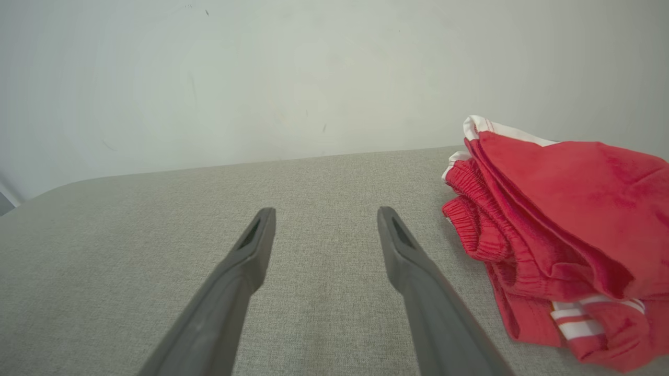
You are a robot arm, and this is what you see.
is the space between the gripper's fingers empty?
yes, nothing's held there
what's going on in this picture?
a gripper's two grey fingers reach out over a grey fabric-like surface, with a crumpled pile of red cloth with white trim on the right and a pale wall behind.
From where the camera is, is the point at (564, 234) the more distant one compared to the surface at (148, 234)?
no
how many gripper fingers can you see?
two
